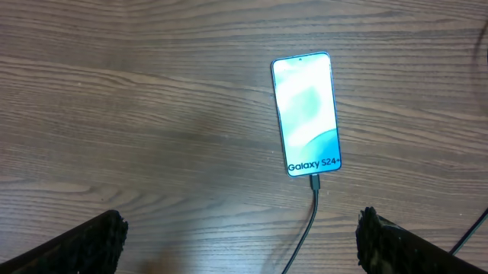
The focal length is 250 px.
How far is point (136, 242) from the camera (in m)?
0.354
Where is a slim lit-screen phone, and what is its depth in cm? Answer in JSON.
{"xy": [305, 114], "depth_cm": 32.6}
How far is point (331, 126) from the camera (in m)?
0.328
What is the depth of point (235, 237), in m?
0.354
